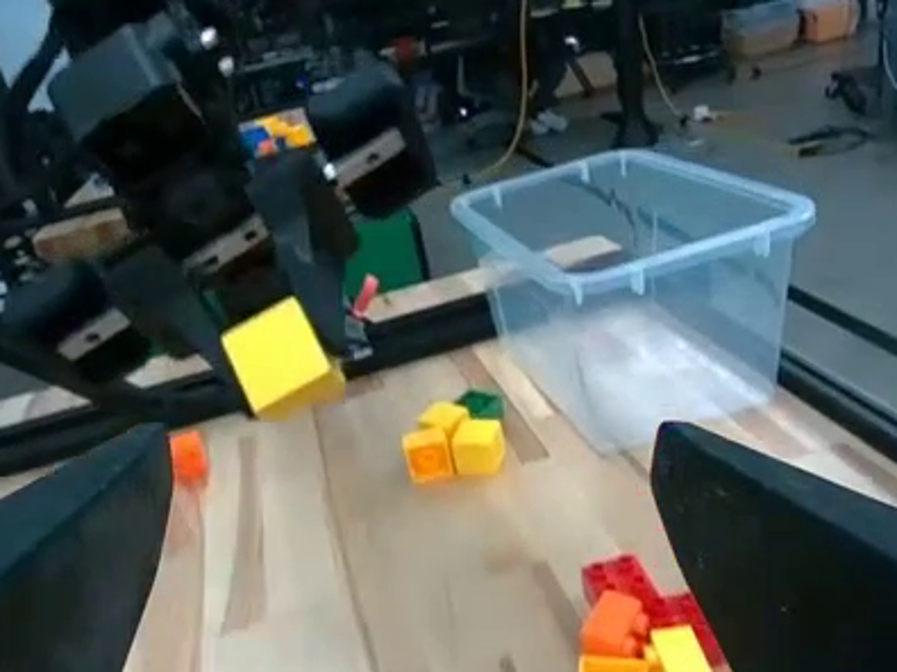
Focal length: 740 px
Tell me the move, in the camera's own directions (left/right, up/down, forward/back), that brings the green block seen at (482, 405) to where the yellow cube seen at (289, 375) is. Answer in millimetres. Roughly is fine. Use signs: + is right and up and forward.
Answer: -121, +41, -345
Is the 16 mm opening of the gripper too small for the yellow cube seen at (289, 375)? True or false?
Answer: True.
To reach the orange block seen at (614, 634), which way would the yellow cube seen at (289, 375) need to slide across the image, right or left?
Answer: right
At a 63 mm opening, is the orange block seen at (614, 634) too wide for the gripper fingers? True or false?
Answer: False.
